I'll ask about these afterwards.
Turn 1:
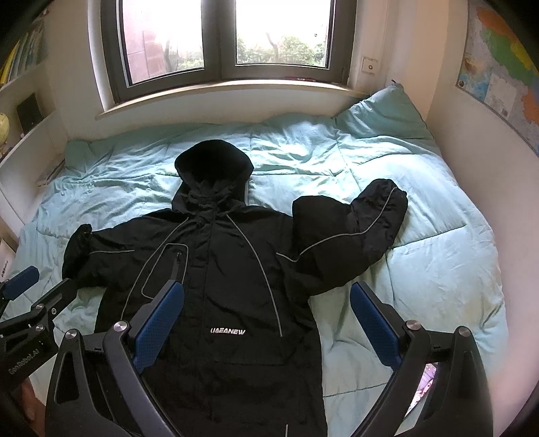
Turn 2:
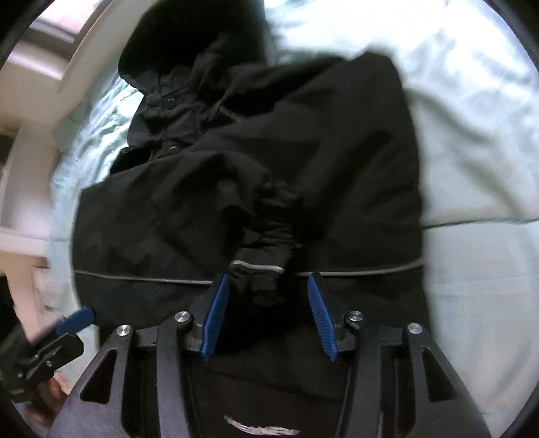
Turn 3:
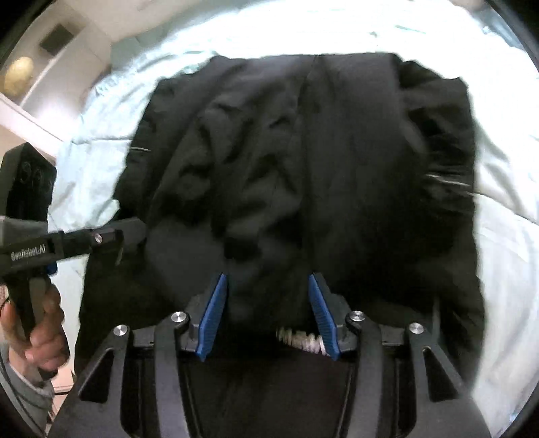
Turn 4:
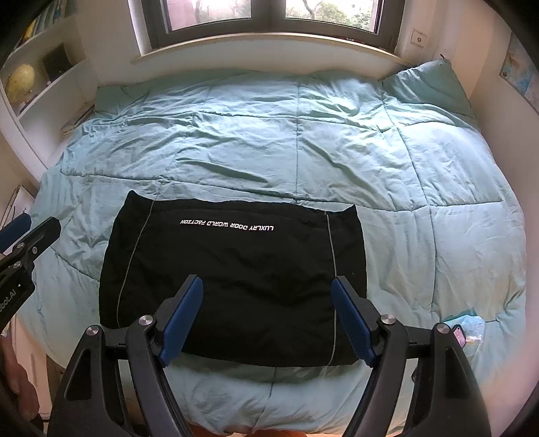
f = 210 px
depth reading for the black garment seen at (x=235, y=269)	32.7 cm
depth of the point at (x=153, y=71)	70.4 cm
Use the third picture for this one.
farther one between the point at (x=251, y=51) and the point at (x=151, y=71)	the point at (x=151, y=71)
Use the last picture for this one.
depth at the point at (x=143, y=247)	35.1 cm
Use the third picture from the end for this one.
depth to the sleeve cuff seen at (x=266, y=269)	11.8 cm
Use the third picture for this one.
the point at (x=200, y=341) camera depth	7.0 cm
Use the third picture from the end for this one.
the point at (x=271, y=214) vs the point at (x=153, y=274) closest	the point at (x=271, y=214)
